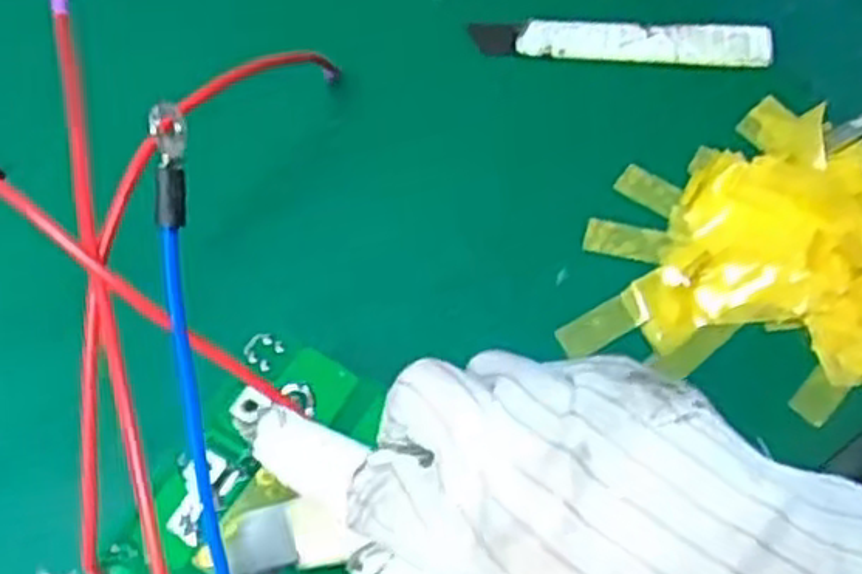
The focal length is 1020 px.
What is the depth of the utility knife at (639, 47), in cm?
45.6
